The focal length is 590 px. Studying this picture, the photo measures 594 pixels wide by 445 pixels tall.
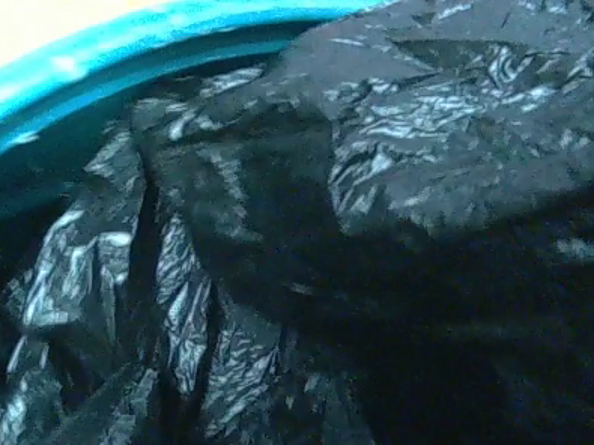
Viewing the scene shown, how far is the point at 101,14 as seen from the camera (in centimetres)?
35.6

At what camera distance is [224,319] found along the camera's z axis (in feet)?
0.28

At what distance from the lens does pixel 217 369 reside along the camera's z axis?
0.273 ft

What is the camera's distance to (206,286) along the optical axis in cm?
8.5
